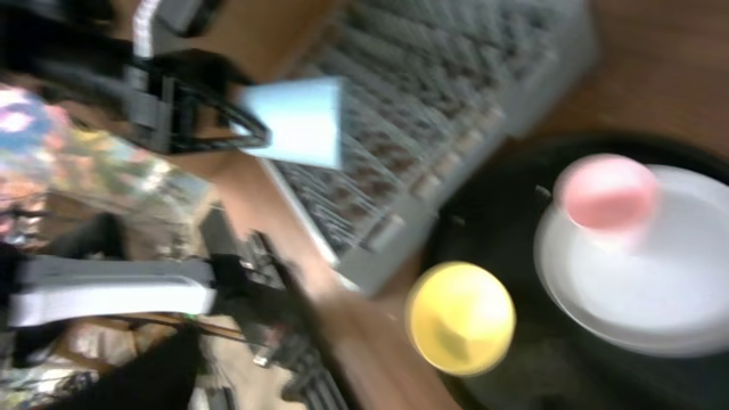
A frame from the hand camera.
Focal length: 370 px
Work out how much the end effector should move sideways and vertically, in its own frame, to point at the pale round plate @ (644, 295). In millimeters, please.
280 mm right / 162 mm down.
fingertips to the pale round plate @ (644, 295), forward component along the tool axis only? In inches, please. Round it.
9 in.
